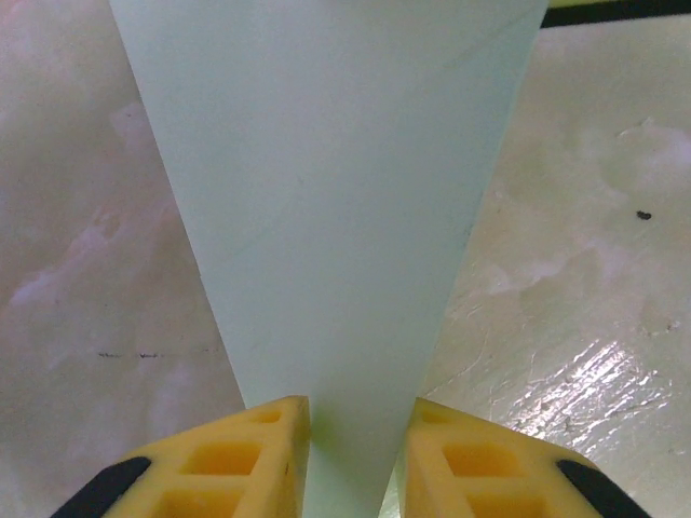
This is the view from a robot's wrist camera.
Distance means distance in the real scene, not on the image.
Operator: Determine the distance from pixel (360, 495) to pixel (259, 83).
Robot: 115 mm.
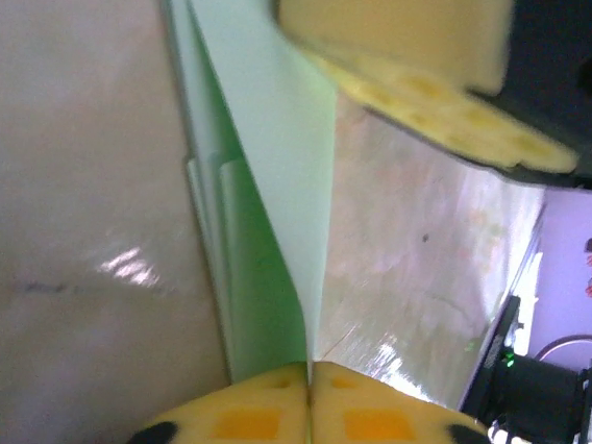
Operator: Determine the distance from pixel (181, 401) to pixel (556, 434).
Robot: 343 mm.
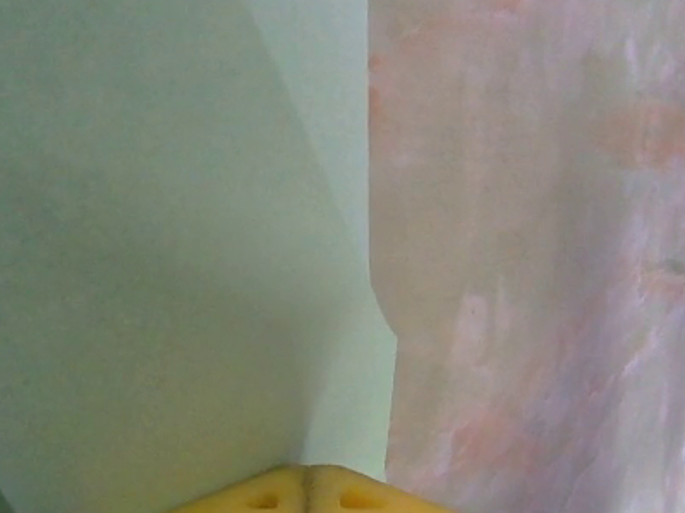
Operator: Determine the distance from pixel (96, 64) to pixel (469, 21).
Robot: 68 mm.
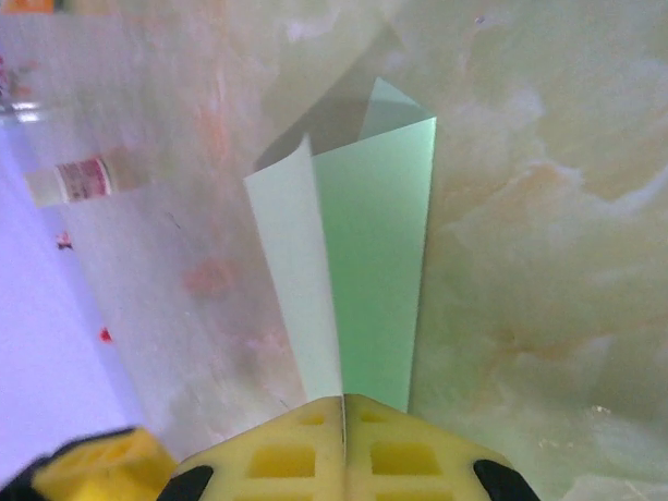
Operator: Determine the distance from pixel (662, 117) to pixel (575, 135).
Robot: 12 mm.
